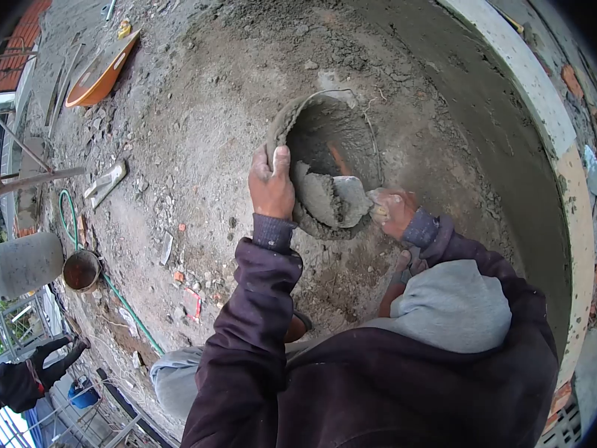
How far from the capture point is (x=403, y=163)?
1.655 ft

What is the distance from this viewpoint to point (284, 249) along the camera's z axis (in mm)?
304

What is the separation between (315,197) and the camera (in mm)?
320

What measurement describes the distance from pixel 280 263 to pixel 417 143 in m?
0.45

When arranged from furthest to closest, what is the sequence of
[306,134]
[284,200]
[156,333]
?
1. [156,333]
2. [306,134]
3. [284,200]

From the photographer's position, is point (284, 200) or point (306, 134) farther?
point (306, 134)

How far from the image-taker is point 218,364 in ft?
0.75

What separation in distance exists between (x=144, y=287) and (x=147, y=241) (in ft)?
0.72

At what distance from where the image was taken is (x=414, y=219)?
0.32 meters

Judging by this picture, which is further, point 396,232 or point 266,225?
point 396,232

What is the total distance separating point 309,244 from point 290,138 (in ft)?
0.85

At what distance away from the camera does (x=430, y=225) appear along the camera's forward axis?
0.32 m

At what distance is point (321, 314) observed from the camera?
23.54 inches

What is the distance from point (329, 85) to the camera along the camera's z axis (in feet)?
1.63

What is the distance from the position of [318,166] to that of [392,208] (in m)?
0.21

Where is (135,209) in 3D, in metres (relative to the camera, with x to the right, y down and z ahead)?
(-0.605, -0.064, 0.701)

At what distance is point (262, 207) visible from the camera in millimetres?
284

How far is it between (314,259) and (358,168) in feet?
0.81

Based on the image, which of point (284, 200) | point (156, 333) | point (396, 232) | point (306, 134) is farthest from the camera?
point (156, 333)

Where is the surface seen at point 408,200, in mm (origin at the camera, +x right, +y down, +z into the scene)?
(174, -40, 335)

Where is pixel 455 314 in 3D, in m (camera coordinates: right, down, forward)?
(0.165, 0.090, 0.183)

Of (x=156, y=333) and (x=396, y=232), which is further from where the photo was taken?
(x=156, y=333)

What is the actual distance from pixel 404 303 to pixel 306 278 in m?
0.35
